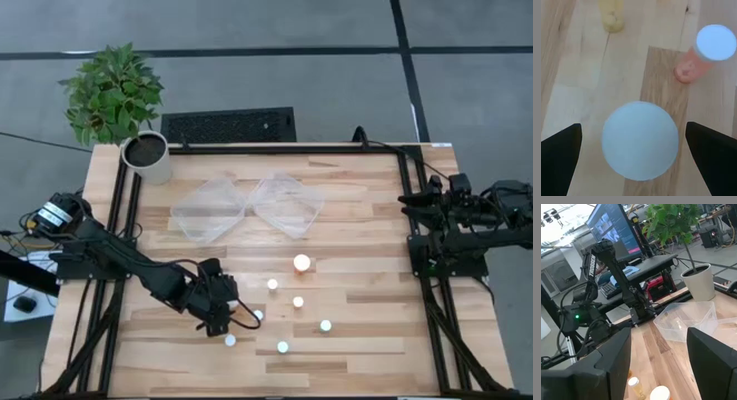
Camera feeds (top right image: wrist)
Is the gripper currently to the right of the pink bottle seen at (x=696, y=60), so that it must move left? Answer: nope
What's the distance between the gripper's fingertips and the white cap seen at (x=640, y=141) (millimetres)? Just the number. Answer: 10
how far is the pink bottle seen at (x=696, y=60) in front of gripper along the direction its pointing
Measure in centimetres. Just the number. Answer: 3.3
